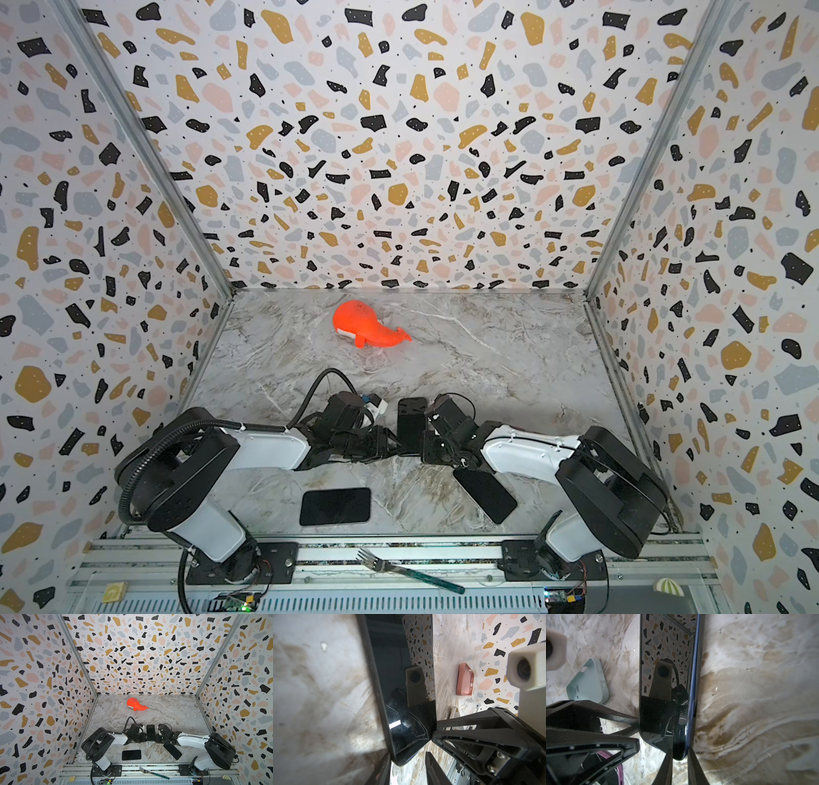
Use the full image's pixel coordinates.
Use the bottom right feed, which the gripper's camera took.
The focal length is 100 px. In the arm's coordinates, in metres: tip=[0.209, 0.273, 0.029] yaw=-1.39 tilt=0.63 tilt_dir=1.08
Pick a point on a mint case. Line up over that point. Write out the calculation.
Mint case: pixel (588, 683)
Going straight down, the gripper lands at: (680, 752)
Gap right in the picture ≈ -0.216 m
Gap up in the picture ≈ 0.070 m
Picture right, in the arm's axes = (cos(yaw), sin(yaw)) = (cos(-1.39), sin(-1.39)) = (0.180, -0.984)
Picture up, in the arm's axes = (-sin(yaw), cos(yaw)) = (0.984, 0.180)
Move = gap right × picture right + gap up × picture up = -0.216 × (0.180, -0.984) + 0.070 × (0.984, 0.180) = (0.030, 0.225) m
New position = tip + move = (0.209, 0.273) + (0.030, 0.225) = (0.239, 0.498) m
Distance to move = √(0.030² + 0.225²) = 0.227 m
Lined up before the move (within 0.02 m)? 0.227 ≥ 0.02, so no
